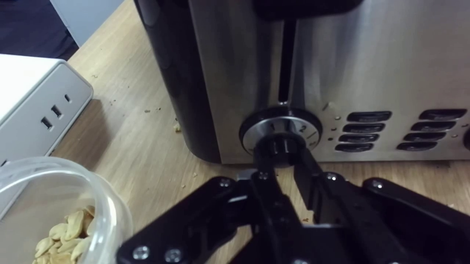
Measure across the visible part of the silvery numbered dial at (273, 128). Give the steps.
True span ≈ 4.8 cm
Edges: (239, 131), (321, 125)
Span in pixels = √((321 − 239)² + (131 − 125)²) = 82 px
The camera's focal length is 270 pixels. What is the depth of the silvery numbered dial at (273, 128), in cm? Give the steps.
Distance from the camera = focal length × true span / span in pixels = 270 × 4.8 / 82 = 15.8 cm
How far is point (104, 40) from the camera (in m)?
0.342
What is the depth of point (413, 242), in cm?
10.6
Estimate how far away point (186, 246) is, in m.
0.088
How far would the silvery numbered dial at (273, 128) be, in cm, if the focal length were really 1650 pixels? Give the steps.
Distance from the camera = focal length × true span / span in pixels = 1650 × 4.8 / 82 = 96.6 cm
